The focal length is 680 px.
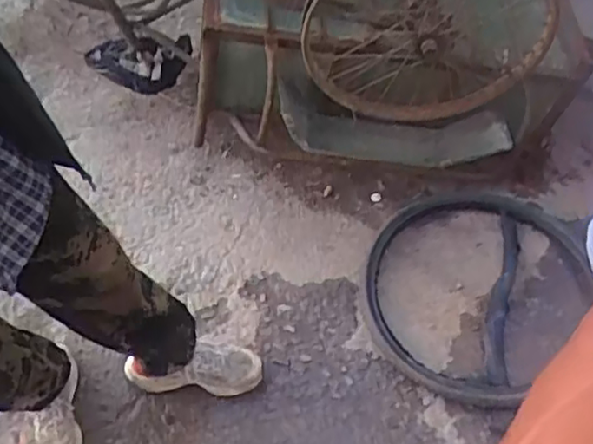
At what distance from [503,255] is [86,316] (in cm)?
106.5

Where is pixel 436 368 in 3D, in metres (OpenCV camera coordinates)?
(0.318, 0.333, 1.541)

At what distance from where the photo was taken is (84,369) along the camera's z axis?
5.031 ft

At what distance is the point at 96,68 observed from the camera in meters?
2.136

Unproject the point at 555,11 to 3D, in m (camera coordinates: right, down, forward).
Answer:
(0.602, -0.490, 1.571)

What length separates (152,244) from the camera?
5.821ft

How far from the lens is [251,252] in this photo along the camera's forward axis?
1.751 meters

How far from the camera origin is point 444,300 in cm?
165.3

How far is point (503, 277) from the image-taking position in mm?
1703

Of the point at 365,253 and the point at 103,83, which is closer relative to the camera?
the point at 365,253

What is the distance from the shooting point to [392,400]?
1.493 m

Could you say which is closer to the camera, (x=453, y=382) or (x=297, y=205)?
(x=453, y=382)

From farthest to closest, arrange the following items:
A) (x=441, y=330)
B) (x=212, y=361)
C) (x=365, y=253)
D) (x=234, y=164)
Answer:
(x=234, y=164) → (x=365, y=253) → (x=441, y=330) → (x=212, y=361)

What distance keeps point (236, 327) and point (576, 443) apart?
1185 millimetres

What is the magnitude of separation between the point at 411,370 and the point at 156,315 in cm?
59.4

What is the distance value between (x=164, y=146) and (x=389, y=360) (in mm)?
957

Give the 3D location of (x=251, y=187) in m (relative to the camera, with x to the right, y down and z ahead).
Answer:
(-0.125, -0.095, 1.894)

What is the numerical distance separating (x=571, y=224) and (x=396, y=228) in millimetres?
491

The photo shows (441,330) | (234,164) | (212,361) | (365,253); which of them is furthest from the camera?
(234,164)

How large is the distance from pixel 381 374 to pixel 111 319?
626 millimetres

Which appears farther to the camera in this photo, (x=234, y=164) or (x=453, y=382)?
(x=234, y=164)

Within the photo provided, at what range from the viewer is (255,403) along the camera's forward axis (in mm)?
1488

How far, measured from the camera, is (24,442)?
4.467 feet
